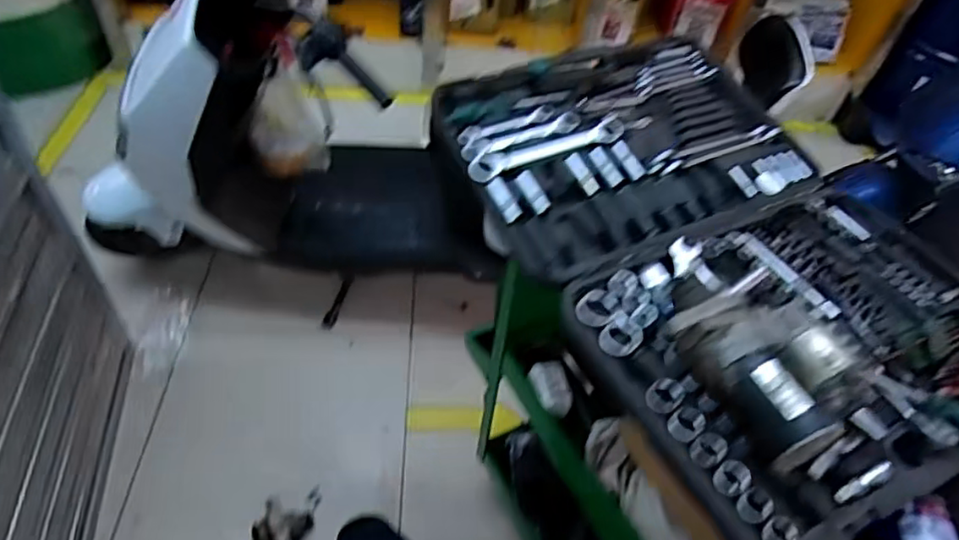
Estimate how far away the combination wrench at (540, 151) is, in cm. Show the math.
Edges: (468, 174), (623, 126)
Real span across the line of sight ≈ 22.1 cm
Span in pixels = √((623 − 468)² + (174 − 126)²) = 162 px
Focal length ≈ 620 px
Distance from the camera = focal length × real span / span in pixels = 620 × 22.1 / 162 = 84.6 cm
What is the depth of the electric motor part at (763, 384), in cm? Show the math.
Edges: (713, 295), (833, 443)
Real span across the line of sight ≈ 18.1 cm
Span in pixels = √((833 − 713)² + (443 − 295)²) = 191 px
Distance from the camera = focal length × real span / span in pixels = 620 × 18.1 / 191 = 58.8 cm
